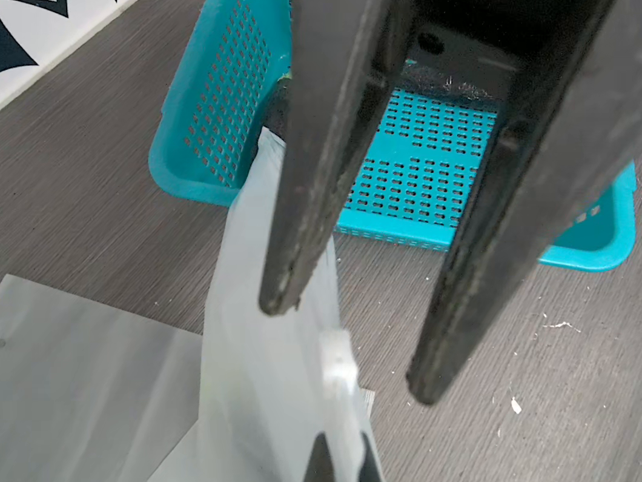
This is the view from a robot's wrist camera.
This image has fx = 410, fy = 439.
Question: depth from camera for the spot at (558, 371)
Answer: About 33.7 centimetres.

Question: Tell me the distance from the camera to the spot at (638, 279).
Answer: Roughly 35.9 centimetres from the viewpoint.

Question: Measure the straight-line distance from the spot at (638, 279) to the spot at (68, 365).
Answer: Roughly 50.5 centimetres.

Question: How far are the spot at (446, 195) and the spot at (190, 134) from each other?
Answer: Looks like 24.0 centimetres.

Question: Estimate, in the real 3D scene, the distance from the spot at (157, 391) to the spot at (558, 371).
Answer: My estimate is 33.3 centimetres.

